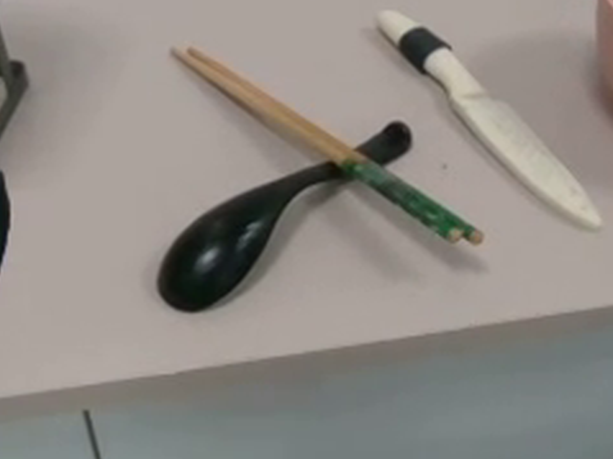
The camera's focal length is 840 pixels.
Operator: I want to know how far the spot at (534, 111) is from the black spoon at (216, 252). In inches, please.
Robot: 8.6 inches
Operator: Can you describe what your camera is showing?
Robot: A black spoon with a pair of green-ended wooden chopsticks lying across its handle rests on a pale surface, near a white knife with a black band, with parts of other objects at the edges.
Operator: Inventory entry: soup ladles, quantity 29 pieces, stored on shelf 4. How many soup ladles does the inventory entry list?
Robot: The entry lists 29 pieces.
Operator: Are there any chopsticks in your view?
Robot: Yes, a pair of wooden chopsticks is in view.
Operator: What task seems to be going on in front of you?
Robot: It looks like utensils on a countertop are being handled or tidied, though no specific action is visible.
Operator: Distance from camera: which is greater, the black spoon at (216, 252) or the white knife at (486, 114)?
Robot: the white knife
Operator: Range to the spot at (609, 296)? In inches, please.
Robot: 14.9 inches
